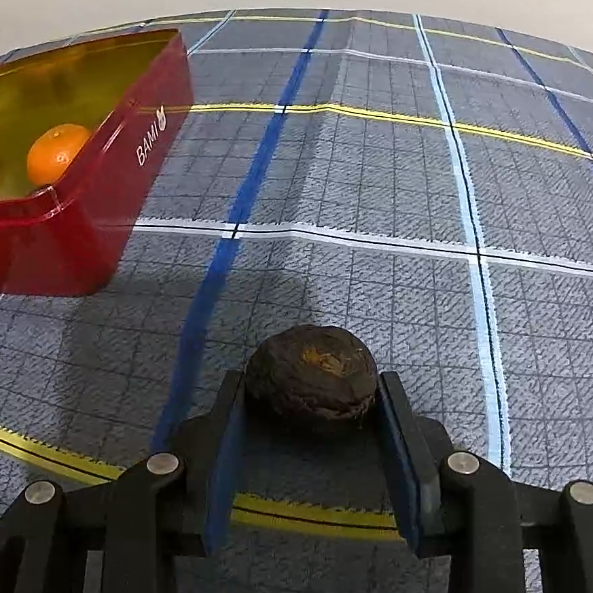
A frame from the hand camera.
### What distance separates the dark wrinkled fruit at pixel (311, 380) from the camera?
0.106 m, roughly.

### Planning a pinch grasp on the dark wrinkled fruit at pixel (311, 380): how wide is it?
roughly 0.036 m

